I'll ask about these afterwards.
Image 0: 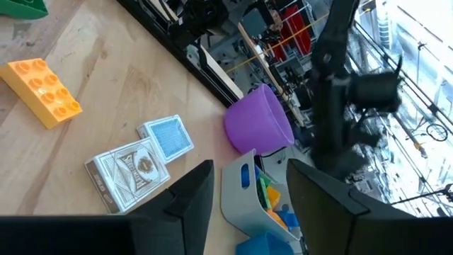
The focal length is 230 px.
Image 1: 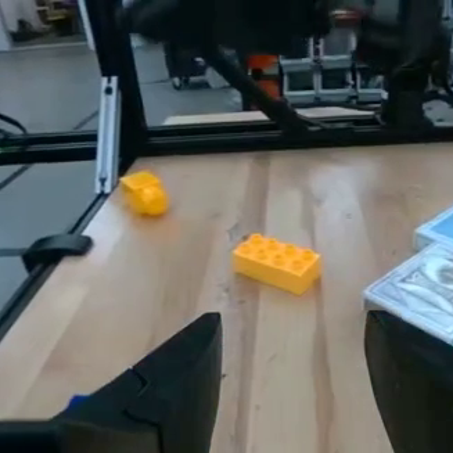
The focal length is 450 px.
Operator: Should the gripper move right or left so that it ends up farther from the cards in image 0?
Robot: right
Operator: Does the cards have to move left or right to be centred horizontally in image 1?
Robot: left
